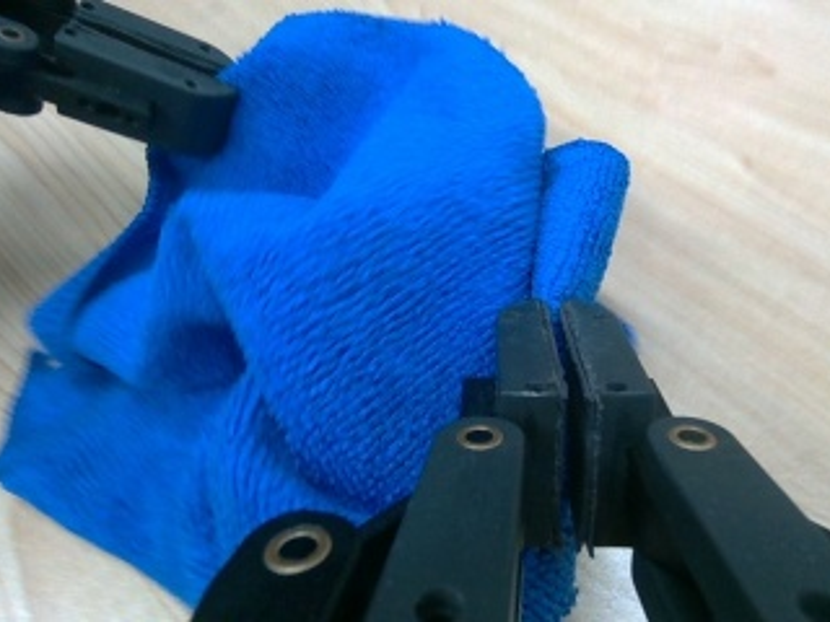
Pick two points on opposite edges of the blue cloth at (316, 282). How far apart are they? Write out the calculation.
True size ≈ 16.0 cm
Edge pixels: (81, 535), (514, 71)
Apparent size = √((514 − 81)² + (535 − 71)²) = 635 px
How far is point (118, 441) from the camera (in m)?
0.147
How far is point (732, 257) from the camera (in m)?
0.176
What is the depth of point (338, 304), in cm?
10.9
